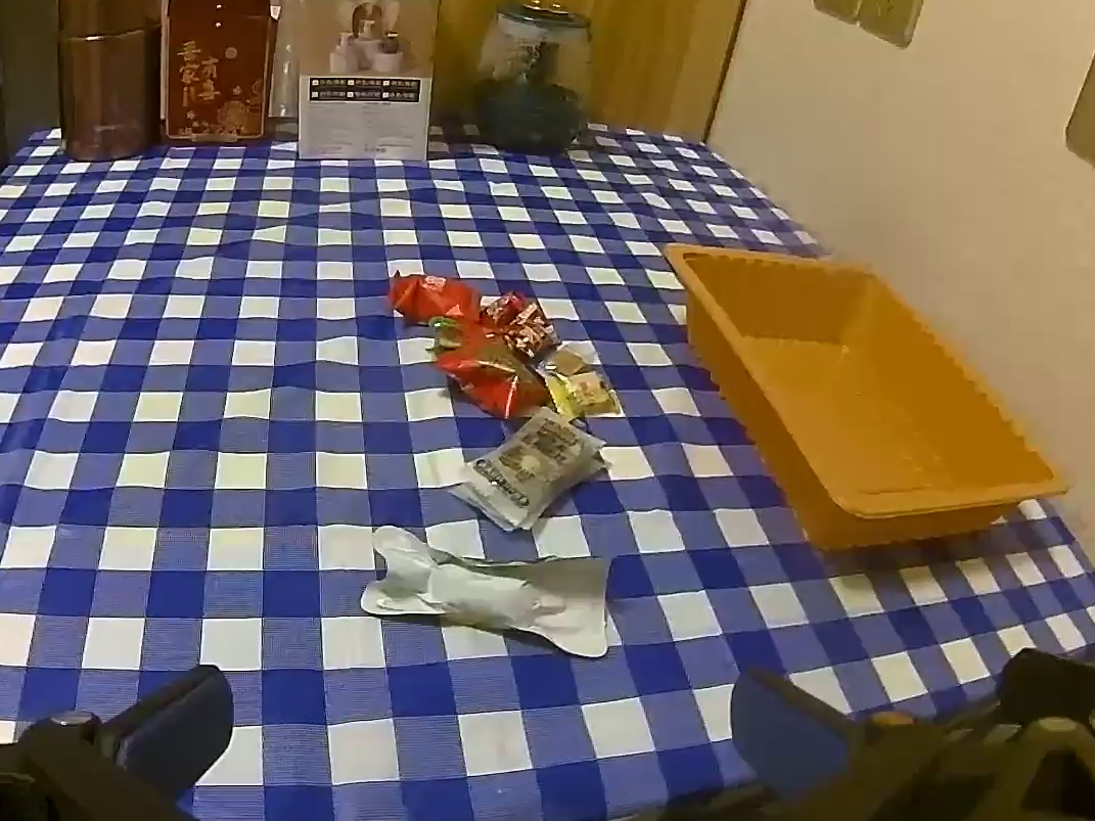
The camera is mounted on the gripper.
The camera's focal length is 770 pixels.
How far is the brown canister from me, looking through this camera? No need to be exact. 62 cm
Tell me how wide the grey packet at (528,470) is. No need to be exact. 4 cm
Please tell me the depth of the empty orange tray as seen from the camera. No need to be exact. 49 cm
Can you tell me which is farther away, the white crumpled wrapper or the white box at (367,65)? the white box
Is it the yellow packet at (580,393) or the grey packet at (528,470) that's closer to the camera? the grey packet
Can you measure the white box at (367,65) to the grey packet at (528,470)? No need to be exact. 50 cm
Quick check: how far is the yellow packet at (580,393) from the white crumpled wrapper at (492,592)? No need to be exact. 18 cm
